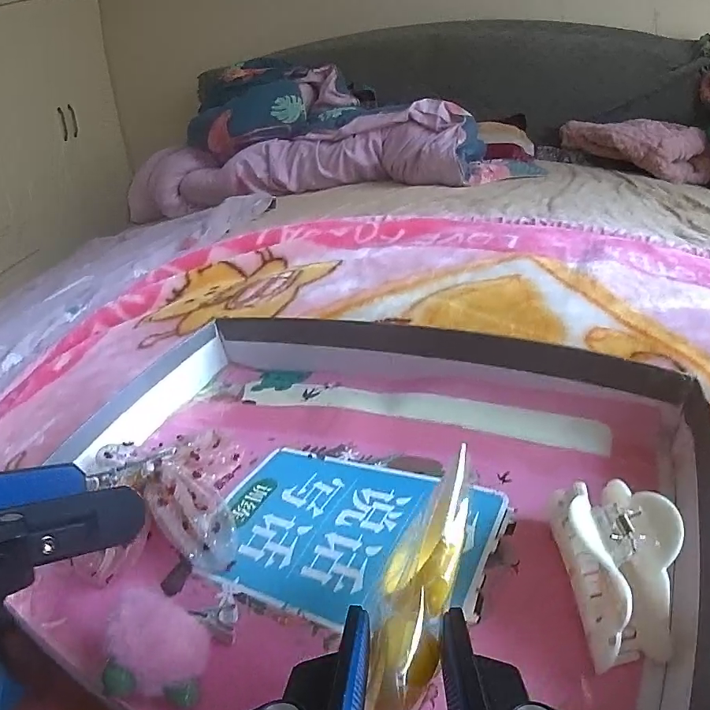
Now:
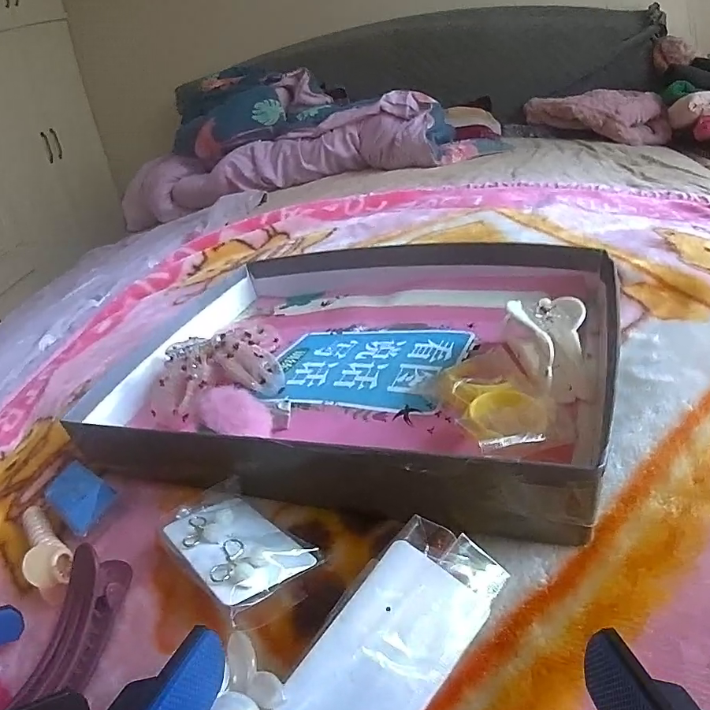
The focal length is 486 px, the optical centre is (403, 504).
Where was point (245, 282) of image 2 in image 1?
[212, 345]
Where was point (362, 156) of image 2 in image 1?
[383, 166]
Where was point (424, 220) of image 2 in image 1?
[447, 264]
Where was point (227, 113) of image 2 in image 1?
[245, 106]
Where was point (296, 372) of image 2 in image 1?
[253, 531]
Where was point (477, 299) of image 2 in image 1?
[514, 423]
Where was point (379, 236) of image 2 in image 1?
[391, 281]
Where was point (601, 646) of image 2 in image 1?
on the gripper
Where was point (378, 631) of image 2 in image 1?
out of view
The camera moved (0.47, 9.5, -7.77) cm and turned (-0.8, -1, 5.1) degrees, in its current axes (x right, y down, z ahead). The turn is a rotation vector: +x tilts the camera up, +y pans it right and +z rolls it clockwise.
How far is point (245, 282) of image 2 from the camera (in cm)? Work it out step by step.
Same point in image 1: (212, 345)
Lens distortion: too large to triangulate
Estimated depth: about 38.1 cm
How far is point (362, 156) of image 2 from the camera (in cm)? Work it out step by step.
Same point in image 1: (383, 166)
Lens distortion: too large to triangulate
Estimated depth: about 106.0 cm
